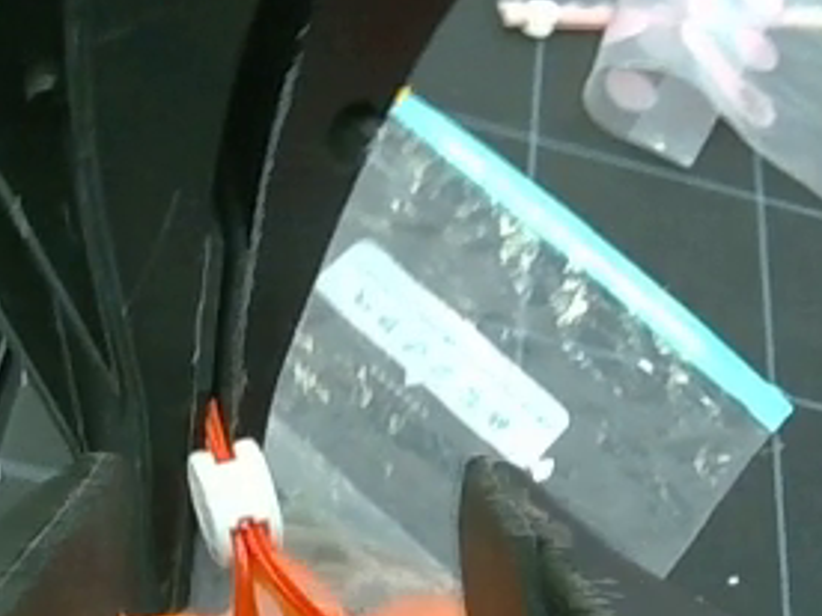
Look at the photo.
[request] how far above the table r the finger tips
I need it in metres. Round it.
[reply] The tool tip's height over the table is 0.23 m.
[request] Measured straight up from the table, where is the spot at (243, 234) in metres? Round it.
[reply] The spot at (243, 234) is 0.25 m above the table.
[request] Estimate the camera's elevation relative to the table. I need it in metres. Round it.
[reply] The lens's height over the table is 0.37 m.
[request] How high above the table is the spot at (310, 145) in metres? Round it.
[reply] The spot at (310, 145) is 0.26 m above the table.
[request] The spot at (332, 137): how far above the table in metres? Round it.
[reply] The spot at (332, 137) is 0.26 m above the table.
